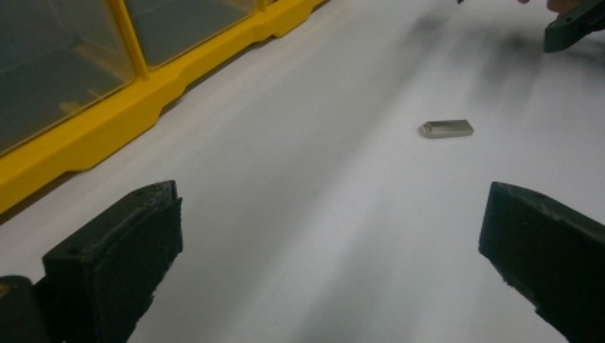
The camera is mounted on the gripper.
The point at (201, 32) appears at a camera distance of 21.5 cm.
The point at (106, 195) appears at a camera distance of 17.0 cm.
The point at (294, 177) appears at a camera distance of 19.0 cm.
